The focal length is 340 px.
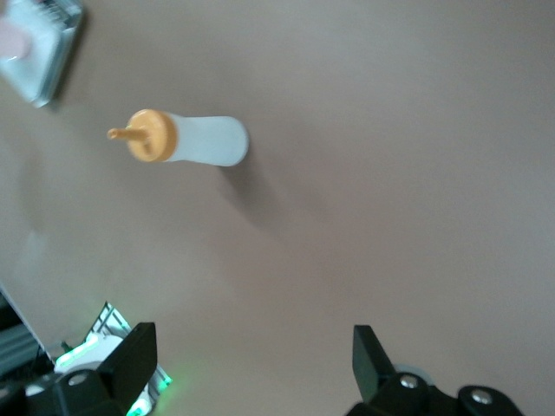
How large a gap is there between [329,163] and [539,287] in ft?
0.864

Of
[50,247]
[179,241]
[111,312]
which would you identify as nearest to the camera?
[179,241]

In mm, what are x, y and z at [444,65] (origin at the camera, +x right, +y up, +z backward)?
(178, 156, -359)

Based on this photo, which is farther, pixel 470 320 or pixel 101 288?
pixel 101 288

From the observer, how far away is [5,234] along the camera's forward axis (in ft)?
2.517

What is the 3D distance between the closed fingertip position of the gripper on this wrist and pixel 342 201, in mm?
285

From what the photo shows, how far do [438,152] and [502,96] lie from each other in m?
0.080

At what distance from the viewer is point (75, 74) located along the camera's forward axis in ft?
1.984

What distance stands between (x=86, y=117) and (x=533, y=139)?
2.209 feet

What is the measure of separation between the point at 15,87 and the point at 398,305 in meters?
0.829

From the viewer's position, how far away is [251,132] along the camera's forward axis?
46.7cm

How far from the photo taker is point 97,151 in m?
0.605

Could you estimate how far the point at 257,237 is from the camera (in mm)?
484

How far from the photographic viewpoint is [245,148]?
0.465 metres

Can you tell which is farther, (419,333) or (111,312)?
(111,312)

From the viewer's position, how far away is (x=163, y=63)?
20.42 inches

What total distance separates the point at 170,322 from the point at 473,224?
48.9 centimetres

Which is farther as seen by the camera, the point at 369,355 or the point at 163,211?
the point at 163,211

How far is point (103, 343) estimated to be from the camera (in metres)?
0.618

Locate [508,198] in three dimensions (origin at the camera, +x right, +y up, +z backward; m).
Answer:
(0.240, 0.012, -0.348)

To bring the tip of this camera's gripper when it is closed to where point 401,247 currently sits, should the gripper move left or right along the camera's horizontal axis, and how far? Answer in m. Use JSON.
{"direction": "right", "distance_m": 0.156}

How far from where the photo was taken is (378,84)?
0.389 m

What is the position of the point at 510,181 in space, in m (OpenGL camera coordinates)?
(0.240, 0.029, -0.346)

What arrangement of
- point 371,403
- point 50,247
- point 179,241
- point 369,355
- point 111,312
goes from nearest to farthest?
point 371,403 → point 369,355 → point 179,241 → point 111,312 → point 50,247

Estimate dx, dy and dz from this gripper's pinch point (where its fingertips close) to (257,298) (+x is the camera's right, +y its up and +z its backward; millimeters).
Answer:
(-23, -72, -333)

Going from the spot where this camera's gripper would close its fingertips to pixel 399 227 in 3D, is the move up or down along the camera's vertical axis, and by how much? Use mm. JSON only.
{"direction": "up", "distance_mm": 38}

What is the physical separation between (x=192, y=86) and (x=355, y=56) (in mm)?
243
